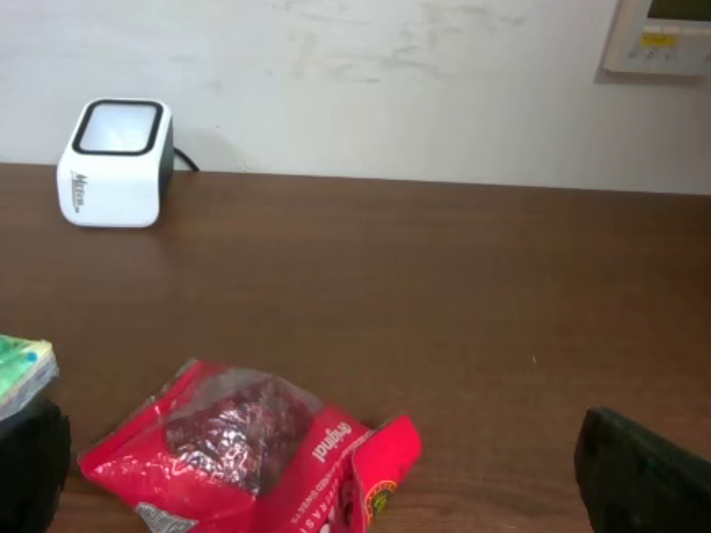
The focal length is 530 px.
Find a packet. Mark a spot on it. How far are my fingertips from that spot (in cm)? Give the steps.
Where the fingertips would meet: at (319, 431), depth ≈ 9.5 cm
Packet: at (236, 458), depth ≈ 24.7 cm
Forward = object depth - fingertip depth = 24.7 - 9.5 = 15.2 cm
Right of the fingertips ≈ -3.9 cm
Down from the fingertips ≈ 6.9 cm
Distance = √(forward² + right² + down²) = √(15.2² + (-3.9)² + 6.9²) = 17.1 cm
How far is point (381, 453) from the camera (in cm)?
25.2
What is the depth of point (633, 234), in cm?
55.0
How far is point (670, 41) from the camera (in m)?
0.542
